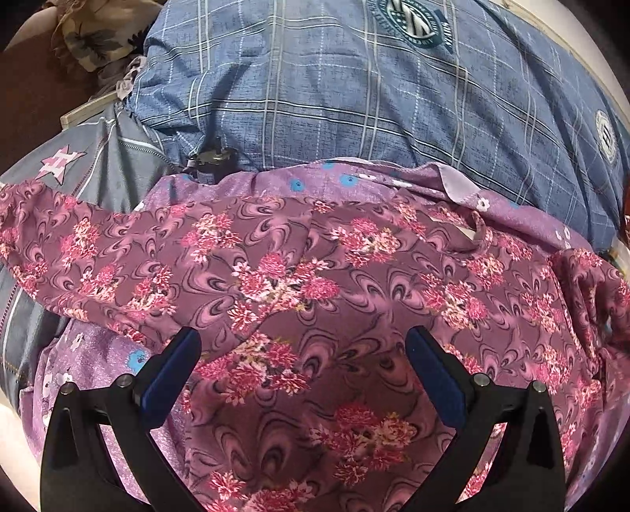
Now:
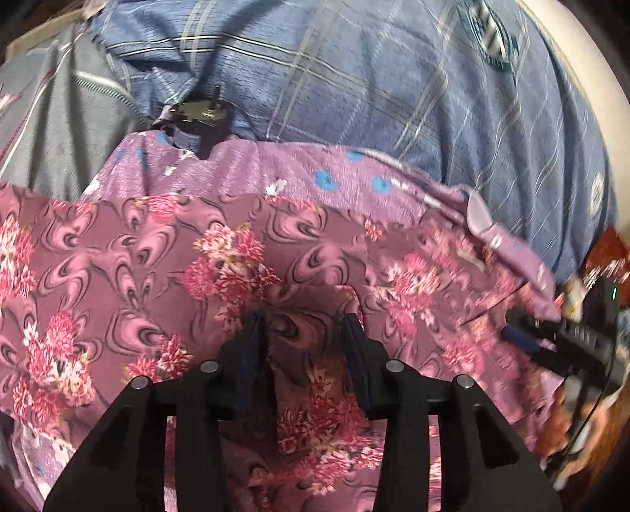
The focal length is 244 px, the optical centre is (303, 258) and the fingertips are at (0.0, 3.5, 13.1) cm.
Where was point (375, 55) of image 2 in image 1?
[318, 82]
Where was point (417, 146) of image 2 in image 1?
[380, 141]
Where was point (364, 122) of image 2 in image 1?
[329, 136]
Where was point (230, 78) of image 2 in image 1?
[227, 130]
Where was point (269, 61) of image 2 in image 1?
[249, 112]
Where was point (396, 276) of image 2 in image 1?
[340, 235]
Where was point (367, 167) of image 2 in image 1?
[337, 170]
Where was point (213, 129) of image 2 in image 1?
[220, 167]
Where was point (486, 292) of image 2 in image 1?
[477, 253]
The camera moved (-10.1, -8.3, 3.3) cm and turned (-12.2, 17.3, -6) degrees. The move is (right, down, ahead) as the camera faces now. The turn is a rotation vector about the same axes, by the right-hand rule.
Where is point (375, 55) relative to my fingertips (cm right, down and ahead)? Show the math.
Match in image 1: (318, 82)
Lens distortion: too large to triangulate
Depth by eye ~ 18.4 cm
Right of the camera ~ 7.7 cm
Down from the camera ~ -21.7 cm
Offset = (right, down, depth) - fingertips = (7.7, -21.7, 18.4) - (0.0, 3.5, 13.1) = (7.7, -25.2, 5.3) cm
Between the fingers? no
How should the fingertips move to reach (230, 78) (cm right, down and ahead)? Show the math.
Match in image 1: (227, 130)
Lens distortion: significant, but it mostly cancels in the depth
Corrected for the turn = (227, 130) rotated by (12.2, -17.3, 6) degrees = (134, 8)
Disparity in x = 134 - 230 = -96 px
Pixels from centre = 134 - 303 = -169 px
Depth = (focal length * move right - pixels from centre * move ahead) / disparity = (244 * (-10.1) - (-169) * 3.3) / (-96) = (-2464.4 - (-557.7)) / (-96) = -1906.7 / (-96) = 19.9 cm
Right of the camera ~ -7.7 cm
Down from the camera ~ -19.2 cm
Offset = (right, down, depth) - fingertips = (-7.7, -19.2, 19.9) - (0.0, 3.5, 13.1) = (-7.7, -22.7, 6.8) cm
Between the fingers? no
